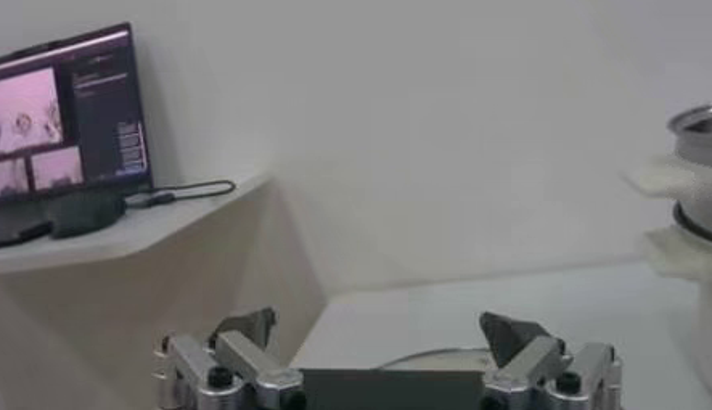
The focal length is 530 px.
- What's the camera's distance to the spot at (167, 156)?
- approximately 0.847 m
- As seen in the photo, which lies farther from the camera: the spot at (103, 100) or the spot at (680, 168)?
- the spot at (103, 100)
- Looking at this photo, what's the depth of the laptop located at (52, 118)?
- approximately 0.842 m
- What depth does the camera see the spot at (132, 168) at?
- approximately 0.814 m
